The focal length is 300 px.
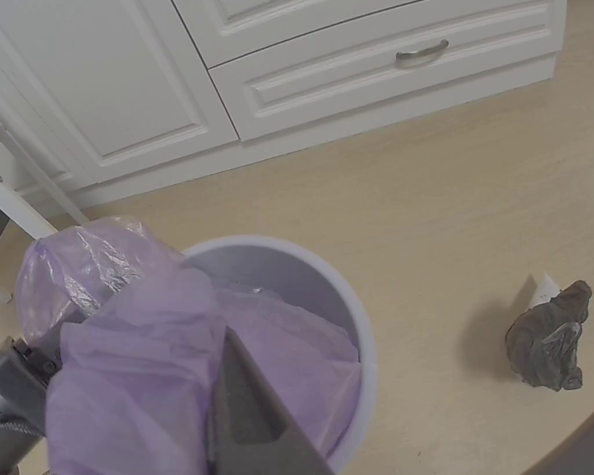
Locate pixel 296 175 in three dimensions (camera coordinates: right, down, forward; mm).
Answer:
(2, -129, 642)

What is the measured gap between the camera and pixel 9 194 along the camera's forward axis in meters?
0.244

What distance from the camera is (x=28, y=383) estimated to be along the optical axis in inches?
3.84

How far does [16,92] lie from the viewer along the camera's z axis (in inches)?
15.36

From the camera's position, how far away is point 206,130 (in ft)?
1.895

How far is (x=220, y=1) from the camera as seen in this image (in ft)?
1.220

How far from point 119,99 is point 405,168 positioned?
0.582 metres

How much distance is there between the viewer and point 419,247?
19.58 inches

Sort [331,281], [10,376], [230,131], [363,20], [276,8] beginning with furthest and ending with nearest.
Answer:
[230,131], [363,20], [276,8], [331,281], [10,376]

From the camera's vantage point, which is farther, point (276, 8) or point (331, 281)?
point (276, 8)

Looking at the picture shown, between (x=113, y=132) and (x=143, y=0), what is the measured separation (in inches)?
11.88

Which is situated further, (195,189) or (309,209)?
(195,189)

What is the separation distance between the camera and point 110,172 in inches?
24.74

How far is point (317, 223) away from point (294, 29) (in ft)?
1.122

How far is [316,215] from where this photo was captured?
574 mm

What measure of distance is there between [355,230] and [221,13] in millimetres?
429

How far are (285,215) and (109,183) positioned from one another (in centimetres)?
47.1

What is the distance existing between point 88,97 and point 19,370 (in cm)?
57.0

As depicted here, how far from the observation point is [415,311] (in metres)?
0.446

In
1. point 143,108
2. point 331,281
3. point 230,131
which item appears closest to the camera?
point 331,281

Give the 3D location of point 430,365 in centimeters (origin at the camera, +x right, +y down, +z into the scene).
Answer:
(18.3, 17.0, 40.3)

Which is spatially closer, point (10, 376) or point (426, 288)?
point (10, 376)

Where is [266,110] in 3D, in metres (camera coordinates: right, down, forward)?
(-0.051, -0.249, 0.566)
